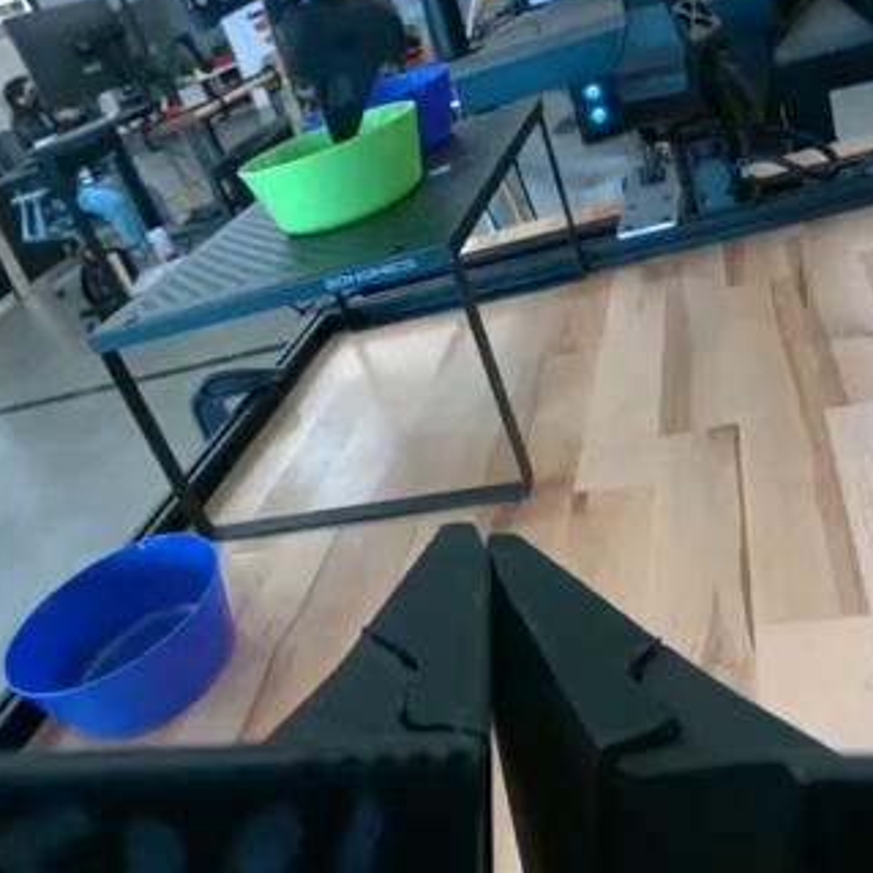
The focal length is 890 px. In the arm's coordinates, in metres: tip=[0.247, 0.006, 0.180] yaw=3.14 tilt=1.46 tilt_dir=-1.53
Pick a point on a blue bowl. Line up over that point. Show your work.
Blue bowl: pixel (88, 637)
Going straight down, the gripper lands: below the picture
Offset right in the picture ≈ -0.277 m
Offset up in the picture ≈ 0.295 m
Picture right, in the arm's axes = (cos(yaw), sin(yaw)) = (cos(3.14), sin(3.14)) = (-1.000, 0.002)
Picture up, in the arm's axes = (-sin(yaw), cos(yaw)) = (-0.002, -1.000)
Move = offset right × picture right + offset up × picture up = -0.277 × (-1.000, 0.002) + 0.295 × (-0.002, -1.000) = (0.276, -0.296) m
Target = tip + move = (0.247, 0.006) + (0.276, -0.296) = (0.523, -0.290) m
Distance to move = √(0.276² + (-0.296)²) = 0.405 m
Lined up already (within 0.02 m)? 0.405 ≥ 0.02, so no
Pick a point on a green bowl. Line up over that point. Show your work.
Green bowl: pixel (326, 184)
Going straight down, the gripper lands: below the picture
Offset right in the picture ≈ -0.078 m
Offset up in the picture ≈ 0.439 m
Picture right, in the arm's axes = (cos(yaw), sin(yaw)) = (cos(3.14), sin(3.14)) = (-1.000, 0.002)
Picture up, in the arm's axes = (-sin(yaw), cos(yaw)) = (-0.002, -1.000)
Move = offset right × picture right + offset up × picture up = -0.078 × (-1.000, 0.002) + 0.439 × (-0.002, -1.000) = (0.077, -0.439) m
Target = tip + move = (0.247, 0.006) + (0.077, -0.439) = (0.324, -0.433) m
Distance to move = √(0.077² + (-0.439)²) = 0.446 m
Lined up already (within 0.02 m)? 0.446 ≥ 0.02, so no
